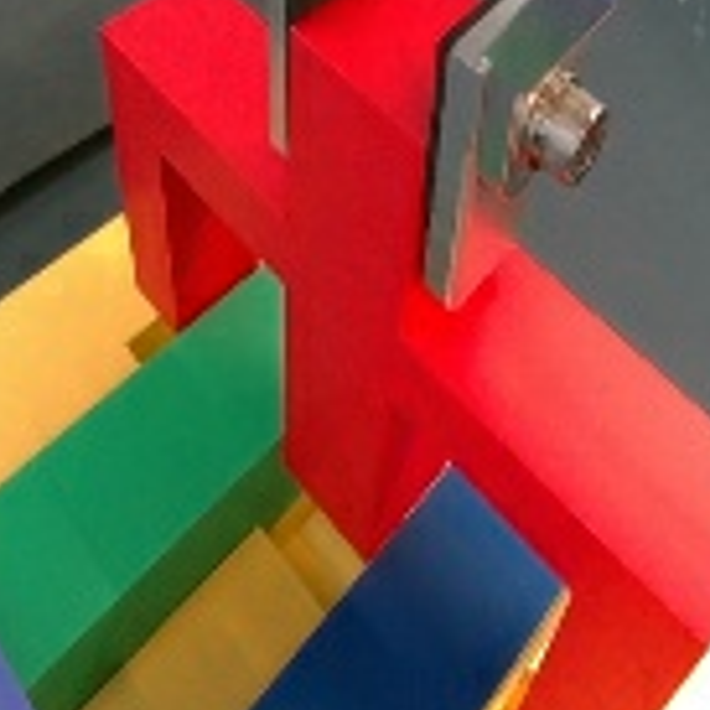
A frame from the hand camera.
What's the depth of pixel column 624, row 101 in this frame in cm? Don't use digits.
Forty-three centimetres

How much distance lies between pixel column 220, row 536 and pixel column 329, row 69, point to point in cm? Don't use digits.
Eleven centimetres

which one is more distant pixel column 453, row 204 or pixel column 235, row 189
Pixel column 235, row 189

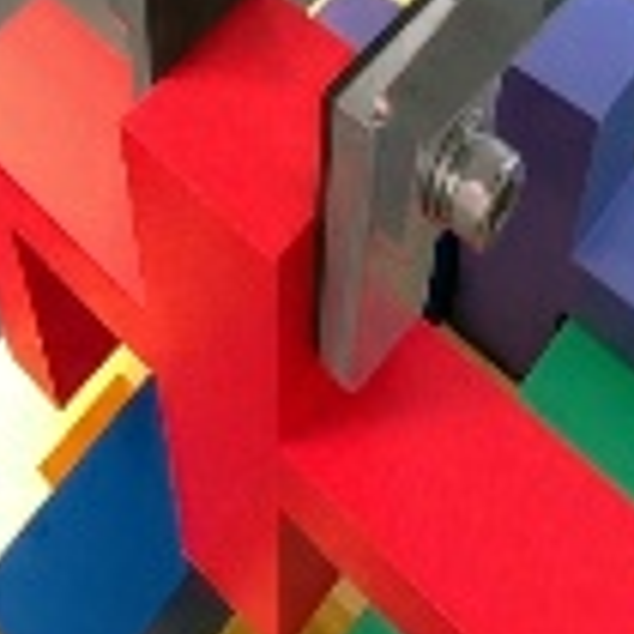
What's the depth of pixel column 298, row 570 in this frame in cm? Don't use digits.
Nineteen centimetres

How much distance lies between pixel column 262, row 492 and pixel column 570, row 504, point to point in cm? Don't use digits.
Five centimetres

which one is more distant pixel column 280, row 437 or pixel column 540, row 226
Pixel column 540, row 226

